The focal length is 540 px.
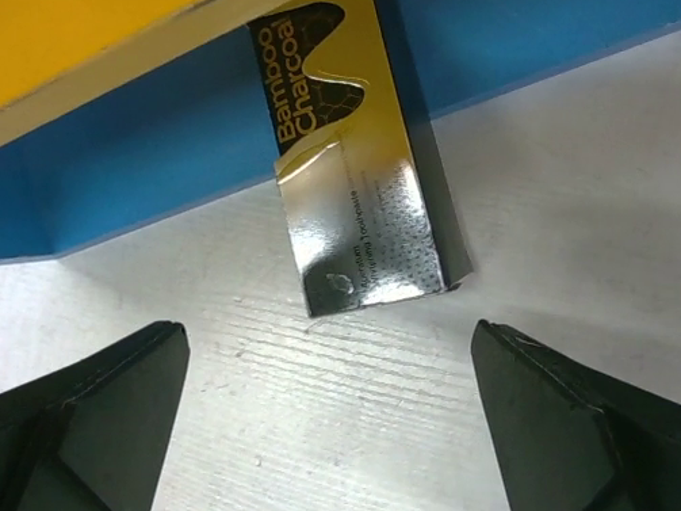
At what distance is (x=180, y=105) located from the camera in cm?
23.9

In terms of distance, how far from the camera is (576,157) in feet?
0.64

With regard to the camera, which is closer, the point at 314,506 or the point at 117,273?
the point at 314,506

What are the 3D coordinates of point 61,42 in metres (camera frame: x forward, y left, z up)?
(0.092, 0.049, 0.037)

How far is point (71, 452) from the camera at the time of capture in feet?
0.28

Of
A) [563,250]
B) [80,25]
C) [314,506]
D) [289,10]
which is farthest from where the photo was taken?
[314,506]

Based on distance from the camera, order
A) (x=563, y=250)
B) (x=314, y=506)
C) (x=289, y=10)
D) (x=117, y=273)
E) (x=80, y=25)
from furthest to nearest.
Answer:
(x=117, y=273), (x=314, y=506), (x=563, y=250), (x=289, y=10), (x=80, y=25)

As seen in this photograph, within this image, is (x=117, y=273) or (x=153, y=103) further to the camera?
(x=117, y=273)

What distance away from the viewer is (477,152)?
206 mm

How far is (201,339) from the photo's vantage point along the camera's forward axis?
0.829 feet

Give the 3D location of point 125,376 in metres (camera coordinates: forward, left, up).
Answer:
(0.109, 0.045, -0.025)

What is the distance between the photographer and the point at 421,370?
219 mm

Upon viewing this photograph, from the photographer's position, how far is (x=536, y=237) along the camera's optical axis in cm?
20.1

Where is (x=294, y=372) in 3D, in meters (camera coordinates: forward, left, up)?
(0.238, 0.021, -0.052)

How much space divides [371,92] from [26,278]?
22.7cm

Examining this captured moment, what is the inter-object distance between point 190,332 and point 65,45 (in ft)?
0.59

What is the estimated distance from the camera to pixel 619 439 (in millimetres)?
77

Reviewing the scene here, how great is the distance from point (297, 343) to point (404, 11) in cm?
14.3

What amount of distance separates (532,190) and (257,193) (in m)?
0.12

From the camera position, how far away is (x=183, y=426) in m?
0.26

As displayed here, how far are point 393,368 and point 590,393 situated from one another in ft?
0.44

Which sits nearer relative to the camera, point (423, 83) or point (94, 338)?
point (423, 83)

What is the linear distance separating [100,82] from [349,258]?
0.10m
